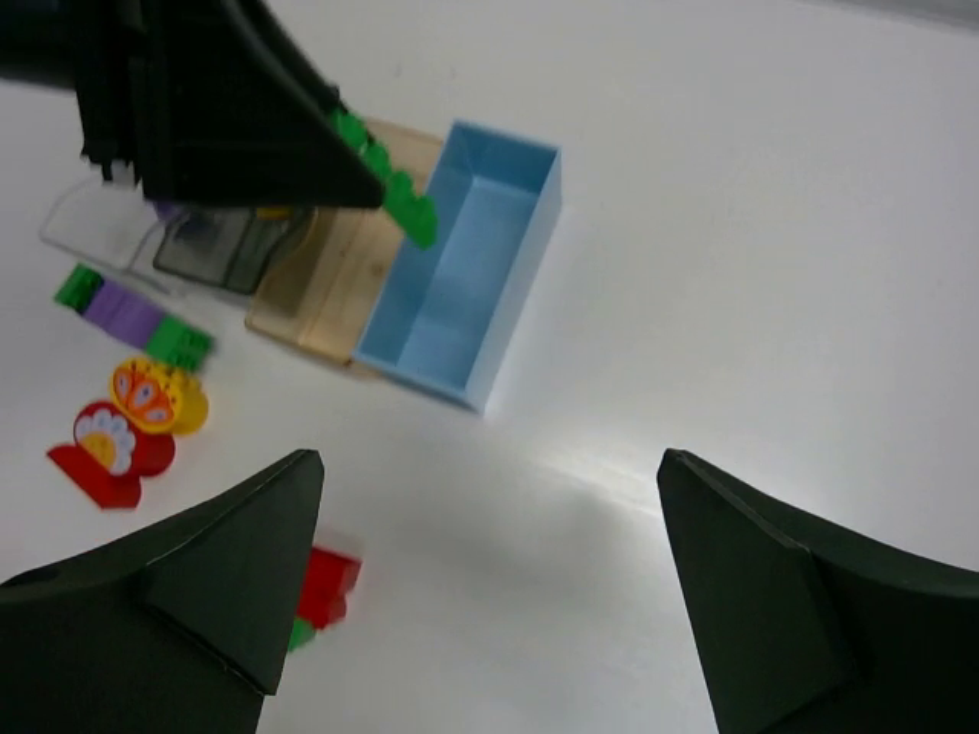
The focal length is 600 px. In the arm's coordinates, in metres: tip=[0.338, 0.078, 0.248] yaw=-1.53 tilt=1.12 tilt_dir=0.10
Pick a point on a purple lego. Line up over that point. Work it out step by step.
Purple lego: pixel (120, 312)
Spot straight below the gripper: (544, 507)
Offset right in the picture ≈ -0.276 m
Offset up in the picture ≈ 0.128 m
Picture right, in the arm's axes = (cos(yaw), sin(yaw)) = (cos(-1.53), sin(-1.53)) = (0.041, -0.999)
Picture up, in the arm's axes = (-sin(yaw), cos(yaw)) = (0.999, 0.041)
Move = offset right × picture right + offset up × picture up = -0.276 × (0.041, -0.999) + 0.128 × (0.999, 0.041) = (0.117, 0.281) m
Goal = tip + move = (0.338, 0.078) + (0.117, 0.281) = (0.455, 0.359) m
Distance to move = √(0.117² + 0.281²) = 0.304 m
Already lined up (within 0.02 m)? 0.304 ≥ 0.02, so no
